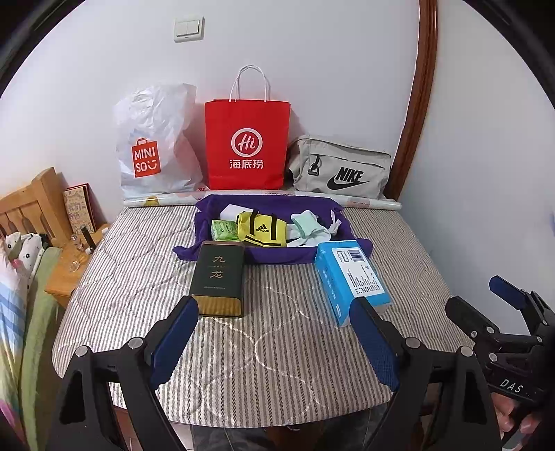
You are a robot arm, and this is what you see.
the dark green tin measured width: 3.1 inches.
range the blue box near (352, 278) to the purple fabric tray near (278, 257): 5.8 inches.
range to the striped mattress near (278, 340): 12.2 inches.
